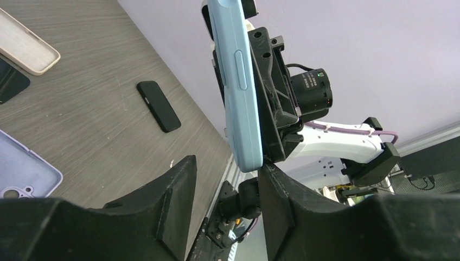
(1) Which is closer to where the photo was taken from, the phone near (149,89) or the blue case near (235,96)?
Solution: the blue case
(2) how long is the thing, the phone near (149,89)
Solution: 15.1 centimetres
